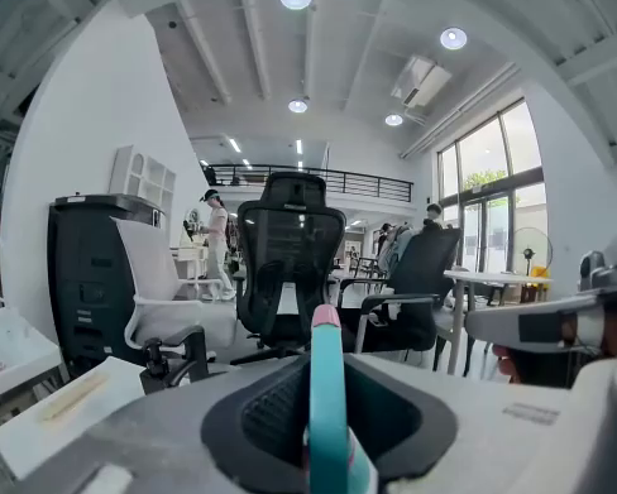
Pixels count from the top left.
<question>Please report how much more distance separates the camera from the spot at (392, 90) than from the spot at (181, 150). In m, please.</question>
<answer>around 1.1 meters</answer>
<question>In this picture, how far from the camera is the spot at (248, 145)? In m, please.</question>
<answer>around 5.7 meters</answer>
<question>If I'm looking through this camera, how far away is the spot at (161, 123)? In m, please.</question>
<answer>around 2.2 meters</answer>
